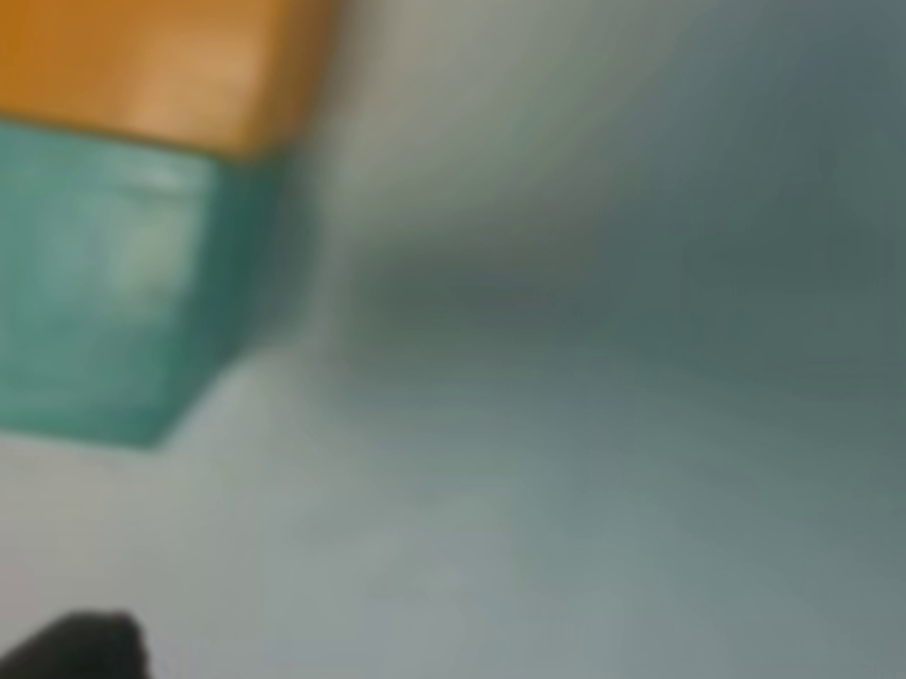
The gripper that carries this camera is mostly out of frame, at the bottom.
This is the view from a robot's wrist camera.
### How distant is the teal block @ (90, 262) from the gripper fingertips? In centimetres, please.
I estimate 10.1 centimetres.

